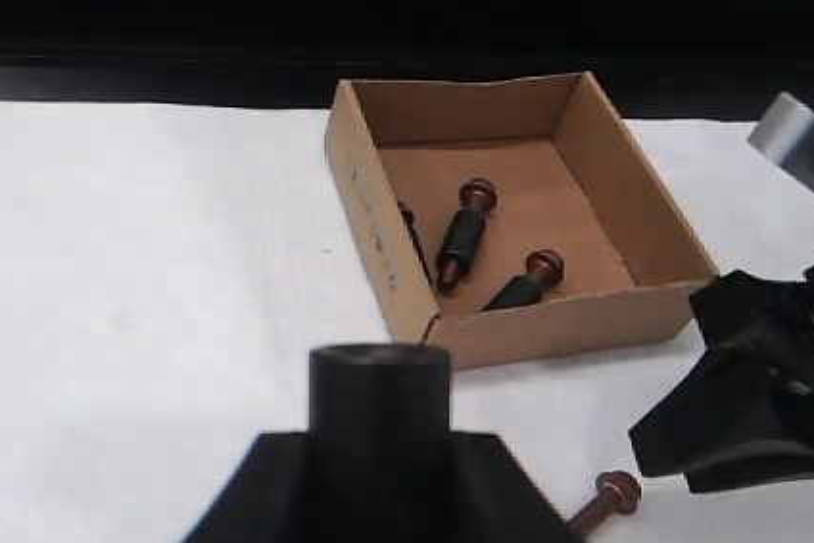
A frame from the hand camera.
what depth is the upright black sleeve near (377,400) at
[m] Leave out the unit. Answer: 0.107
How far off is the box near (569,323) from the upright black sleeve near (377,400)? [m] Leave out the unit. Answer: 0.333
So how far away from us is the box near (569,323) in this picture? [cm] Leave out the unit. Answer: 42.8
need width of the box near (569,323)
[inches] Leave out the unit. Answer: 6.2
